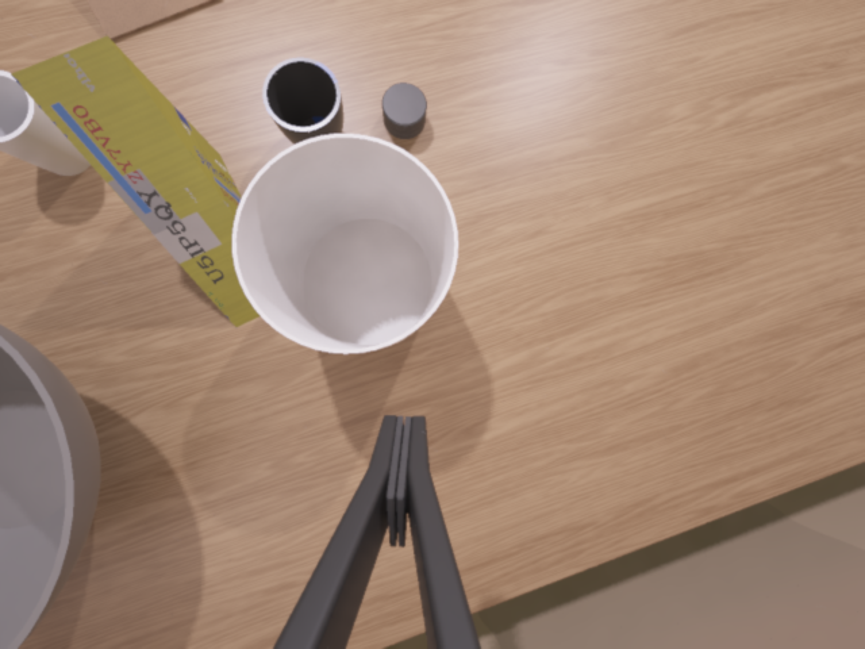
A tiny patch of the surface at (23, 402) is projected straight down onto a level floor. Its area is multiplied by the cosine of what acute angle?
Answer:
0°
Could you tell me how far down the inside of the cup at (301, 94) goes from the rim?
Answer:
5.4 centimeters
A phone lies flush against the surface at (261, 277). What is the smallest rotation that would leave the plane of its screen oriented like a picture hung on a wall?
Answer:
0°
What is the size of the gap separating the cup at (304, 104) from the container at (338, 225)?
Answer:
4.7 centimeters
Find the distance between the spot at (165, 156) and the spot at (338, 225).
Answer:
12.8 centimeters
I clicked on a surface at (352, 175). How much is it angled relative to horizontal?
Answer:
89°
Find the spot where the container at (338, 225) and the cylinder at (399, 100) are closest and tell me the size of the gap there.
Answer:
7.3 centimeters
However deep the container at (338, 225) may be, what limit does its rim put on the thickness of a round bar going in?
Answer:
11.7 centimeters
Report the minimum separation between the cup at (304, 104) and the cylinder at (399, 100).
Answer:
3.3 centimeters
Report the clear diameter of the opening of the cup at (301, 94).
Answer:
5.0 centimeters
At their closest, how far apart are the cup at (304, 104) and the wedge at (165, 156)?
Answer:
5.5 centimeters
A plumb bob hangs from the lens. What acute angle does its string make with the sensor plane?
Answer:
85°
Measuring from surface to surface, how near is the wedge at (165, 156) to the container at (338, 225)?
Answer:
0.9 centimeters
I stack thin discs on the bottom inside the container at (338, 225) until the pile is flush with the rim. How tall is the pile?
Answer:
12.6 centimeters
